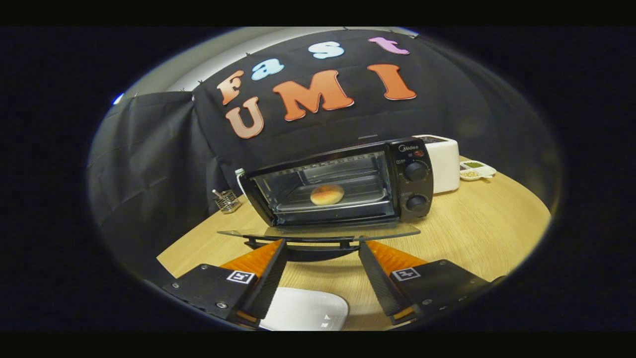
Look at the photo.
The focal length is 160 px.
[request] Compare the depth of the white appliance at (444, 164) and pixel (298, 130). Which is farther?
[reply] pixel (298, 130)
[request] dist the white appliance at (444, 164) to pixel (430, 195), in centimetres? Round it.
[reply] 14 centimetres
[request] From where the camera stands, is pixel (430, 195) or pixel (264, 200) closer?
[reply] pixel (430, 195)
[request] How far is pixel (273, 150) from where the picture was taken, in centimetres? Round it.
[reply] 102 centimetres
[request] From the camera, how far is pixel (377, 100), in centimetres? Round it.
[reply] 72 centimetres
[request] At what distance from the camera does pixel (373, 76) appear, in centimetres? Round it.
[reply] 65 centimetres
[request] How much distance lies between pixel (373, 76) and pixel (336, 111), point to point, in centimetres? Round it.
[reply] 32 centimetres
[request] Judging from the image, how far is pixel (264, 200) from pixel (298, 130), in centimetres? Round it.
[reply] 69 centimetres
